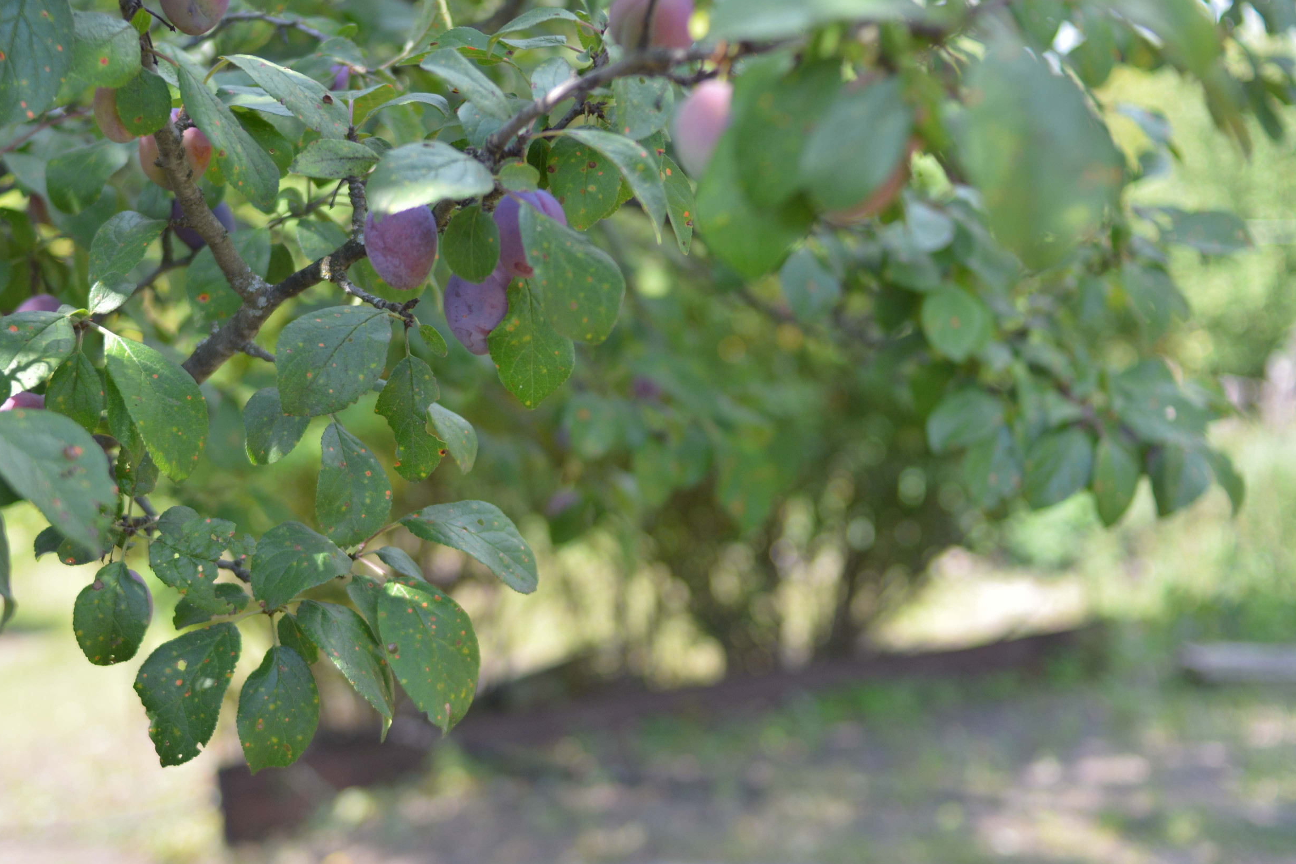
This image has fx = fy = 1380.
The longest side of the green leaf seen at [1037, 153] is approximately 0.063 m.
A grasp on the green leaf seen at [1037, 153] requires a jaw opening of about 0.041 m.
From the lens, the green leaf seen at [1037, 153] is about 0.390 m away.
